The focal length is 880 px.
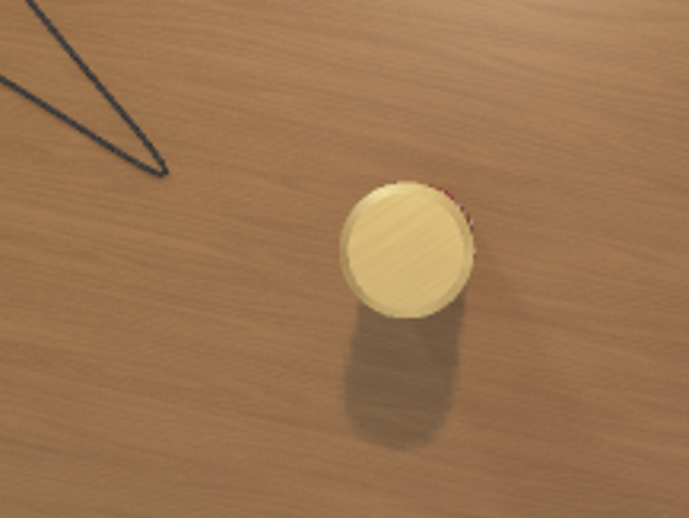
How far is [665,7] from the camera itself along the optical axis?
0.451 meters

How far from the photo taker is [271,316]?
1.610 ft

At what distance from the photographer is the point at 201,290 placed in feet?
1.625

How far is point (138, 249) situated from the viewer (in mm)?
499

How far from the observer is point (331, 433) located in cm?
49.1

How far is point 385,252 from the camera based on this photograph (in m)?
0.345

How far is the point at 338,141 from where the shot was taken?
47.9cm
